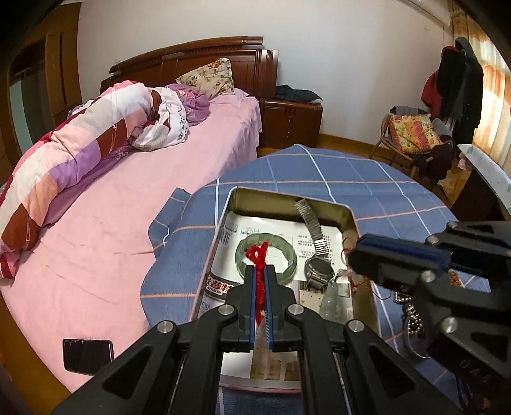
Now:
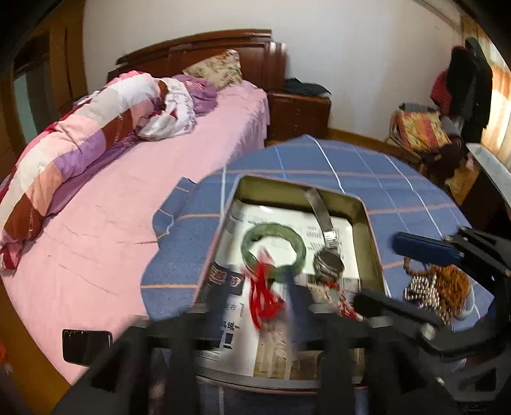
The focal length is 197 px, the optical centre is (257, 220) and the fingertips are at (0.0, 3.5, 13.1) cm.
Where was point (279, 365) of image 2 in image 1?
[274, 367]
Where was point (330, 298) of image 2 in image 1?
[322, 303]
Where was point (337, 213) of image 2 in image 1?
[327, 221]
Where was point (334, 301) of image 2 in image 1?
[325, 306]
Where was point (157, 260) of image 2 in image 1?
[155, 270]
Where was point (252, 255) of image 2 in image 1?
[245, 264]
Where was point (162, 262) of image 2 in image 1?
[160, 273]
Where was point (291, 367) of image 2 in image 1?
[286, 369]
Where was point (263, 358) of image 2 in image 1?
[259, 361]
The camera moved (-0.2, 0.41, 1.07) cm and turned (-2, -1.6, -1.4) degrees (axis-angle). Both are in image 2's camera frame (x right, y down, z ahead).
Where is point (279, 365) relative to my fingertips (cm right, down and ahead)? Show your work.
Same point in image 1: (274, 367)
Lens distortion: too large to triangulate
Estimated depth ≈ 12.5 cm
Right of the camera ≈ 1.7 cm
Down from the camera ≈ 11.5 cm
Offset = (right, down, depth) − fingertips = (1.7, 11.5, 12.5) − (0.0, 3.5, 13.1) = (1.7, 8.0, -0.6) cm
Between the fingers? no
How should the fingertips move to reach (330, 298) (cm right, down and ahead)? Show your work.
Same point in image 1: (322, 303)
Lens distortion: too large to triangulate
Estimated depth ≈ 17.0 cm
Right of the camera ≈ 7.0 cm
Down from the camera ≈ 7.5 cm
Offset = (right, down, depth) − fingertips = (7.0, 7.5, 17.0) − (0.0, 3.5, 13.1) = (7.0, 4.0, 3.9) cm
Between the fingers? no
